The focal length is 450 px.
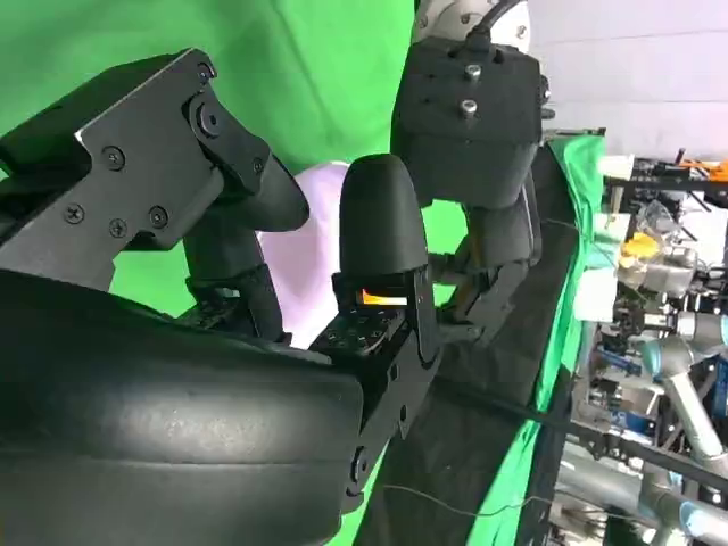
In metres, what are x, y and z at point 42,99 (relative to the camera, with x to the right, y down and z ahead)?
(-0.114, -0.061, 0.156)

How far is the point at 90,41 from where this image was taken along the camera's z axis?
0.539 ft

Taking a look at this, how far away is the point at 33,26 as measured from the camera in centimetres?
15.0

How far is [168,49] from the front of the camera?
18.8 cm

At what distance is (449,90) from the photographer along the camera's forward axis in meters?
0.145

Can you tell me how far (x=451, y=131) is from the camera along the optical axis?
0.469ft

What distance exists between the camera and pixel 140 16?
0.176 metres

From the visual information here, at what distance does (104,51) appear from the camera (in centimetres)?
16.8

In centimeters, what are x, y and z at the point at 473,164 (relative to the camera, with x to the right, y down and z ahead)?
(3.6, -3.5, 14.7)

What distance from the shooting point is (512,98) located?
0.472ft

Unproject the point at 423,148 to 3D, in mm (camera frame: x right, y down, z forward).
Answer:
(20, -40, 146)

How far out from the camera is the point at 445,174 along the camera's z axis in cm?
15.0
